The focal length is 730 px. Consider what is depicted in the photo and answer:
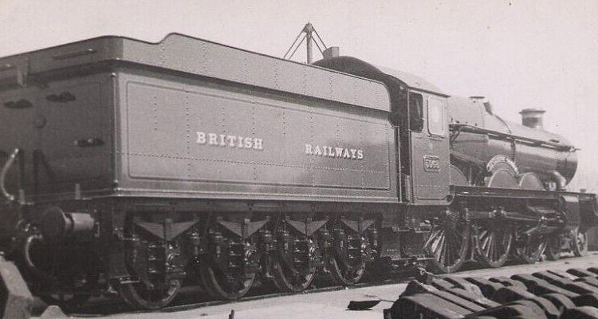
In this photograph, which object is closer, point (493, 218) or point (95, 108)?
point (95, 108)

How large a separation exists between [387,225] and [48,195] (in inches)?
249

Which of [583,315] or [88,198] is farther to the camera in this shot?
[88,198]

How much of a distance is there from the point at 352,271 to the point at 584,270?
16.2 feet

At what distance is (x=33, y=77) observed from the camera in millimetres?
9086

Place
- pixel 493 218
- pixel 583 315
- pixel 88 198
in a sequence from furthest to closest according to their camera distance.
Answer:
pixel 493 218 > pixel 88 198 > pixel 583 315

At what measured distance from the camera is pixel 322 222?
11.6m

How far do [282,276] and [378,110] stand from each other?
3672 mm

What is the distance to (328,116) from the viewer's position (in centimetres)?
1184

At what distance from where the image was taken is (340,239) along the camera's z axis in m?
12.1

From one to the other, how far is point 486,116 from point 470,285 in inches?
462

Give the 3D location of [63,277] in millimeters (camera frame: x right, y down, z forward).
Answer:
(-2884, 1449, 8961)

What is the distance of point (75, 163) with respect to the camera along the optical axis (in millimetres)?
8789

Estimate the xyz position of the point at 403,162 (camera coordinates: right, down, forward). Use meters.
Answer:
(1.93, 0.05, 13.48)

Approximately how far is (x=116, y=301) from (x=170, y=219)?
210cm

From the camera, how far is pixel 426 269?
14.5 meters

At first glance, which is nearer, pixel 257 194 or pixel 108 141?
pixel 108 141

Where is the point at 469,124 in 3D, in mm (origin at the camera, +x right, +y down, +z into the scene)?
(3851, -803, 16562)

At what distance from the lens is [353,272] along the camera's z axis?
12.4 meters

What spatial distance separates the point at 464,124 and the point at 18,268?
1021cm

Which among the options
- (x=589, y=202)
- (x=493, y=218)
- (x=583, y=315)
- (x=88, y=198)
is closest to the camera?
(x=583, y=315)

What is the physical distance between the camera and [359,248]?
1243cm

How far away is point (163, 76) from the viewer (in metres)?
9.15
